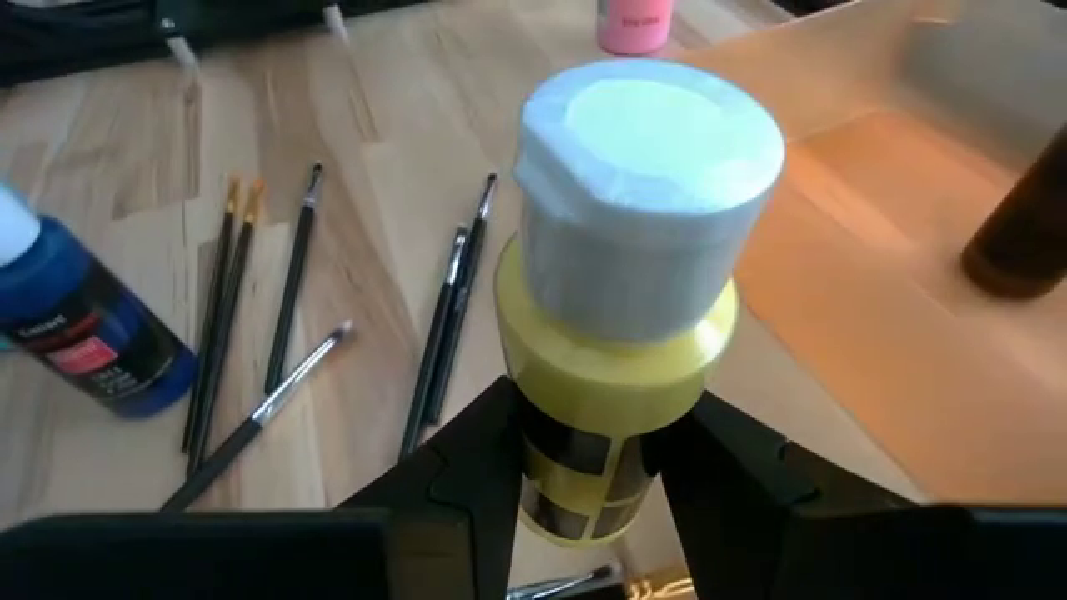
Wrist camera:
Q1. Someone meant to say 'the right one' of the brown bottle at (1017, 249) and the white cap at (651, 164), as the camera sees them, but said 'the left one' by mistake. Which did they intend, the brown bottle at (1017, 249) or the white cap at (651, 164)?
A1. The brown bottle

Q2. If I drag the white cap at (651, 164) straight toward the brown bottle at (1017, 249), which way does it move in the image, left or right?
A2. Right

